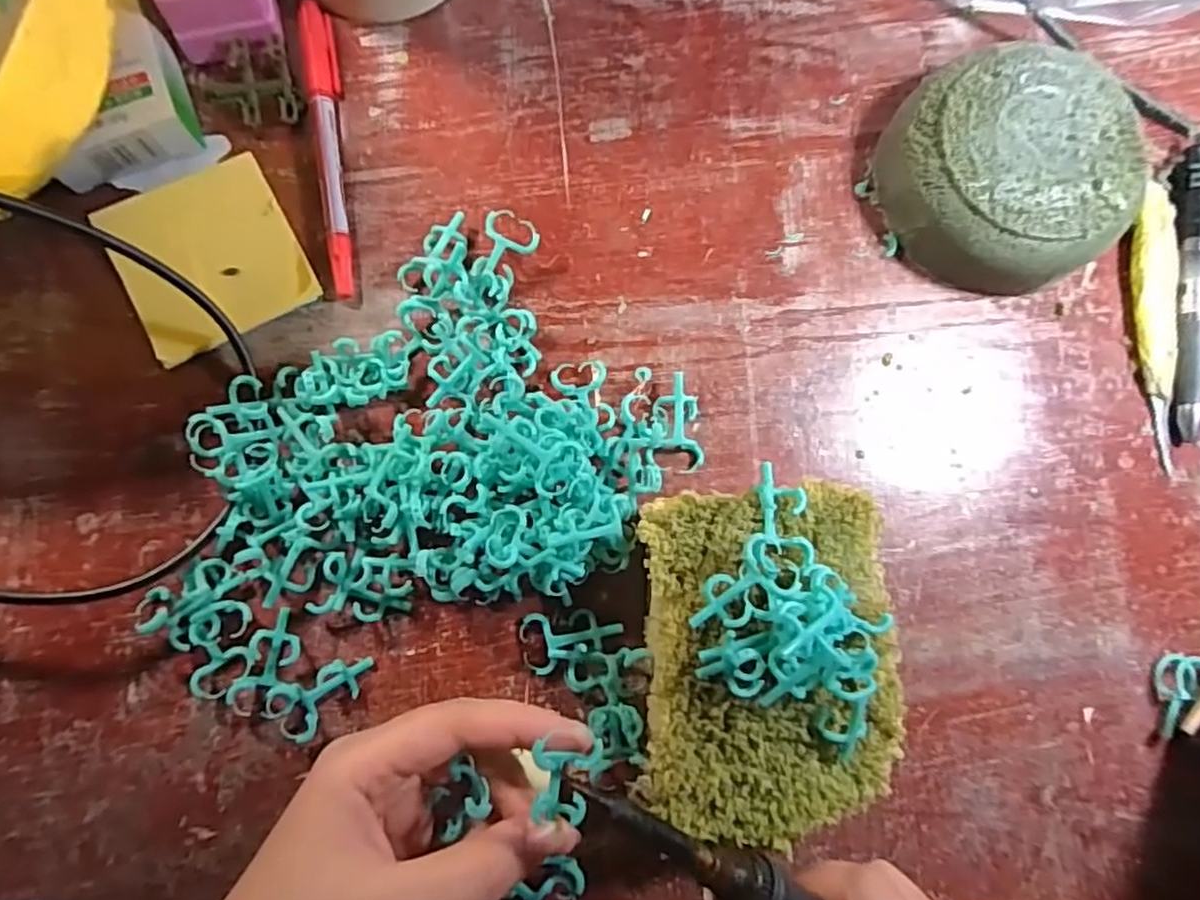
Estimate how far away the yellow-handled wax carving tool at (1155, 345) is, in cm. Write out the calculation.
Edges: (1160, 182), (1160, 464)
Actual span across the line of sight ≈ 12.8 cm
Span in pixels = 464 − 182 = 282 px
Focal length ≈ 690 px
Distance from the camera = focal length × actual span ÷ span in pixels = 690 × 12.8 ÷ 282 = 31.3 cm
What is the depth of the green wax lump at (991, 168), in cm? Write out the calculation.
Edges: (867, 168), (1150, 168)
Actual span across the line of sight ≈ 12.6 cm
Span in pixels = 1150 − 867 = 283 px
Distance from the camera = focal length × actual span ÷ span in pixels = 690 × 12.6 ÷ 283 = 30.7 cm
